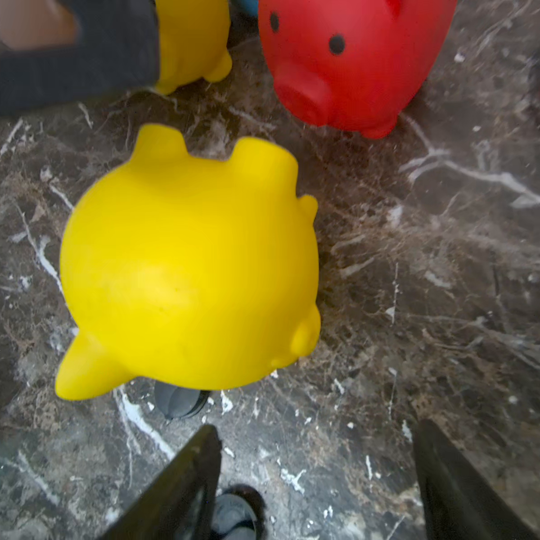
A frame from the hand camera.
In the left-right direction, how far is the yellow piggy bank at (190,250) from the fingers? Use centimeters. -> 4.4 cm left, more or less.
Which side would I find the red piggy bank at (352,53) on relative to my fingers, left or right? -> I'd say right.
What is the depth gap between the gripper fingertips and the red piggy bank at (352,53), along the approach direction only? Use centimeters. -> 11.0 cm.
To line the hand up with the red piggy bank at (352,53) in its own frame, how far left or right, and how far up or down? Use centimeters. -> The gripper should go 1.6 cm right and 10.9 cm up.
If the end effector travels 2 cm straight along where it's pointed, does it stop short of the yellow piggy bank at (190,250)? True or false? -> true
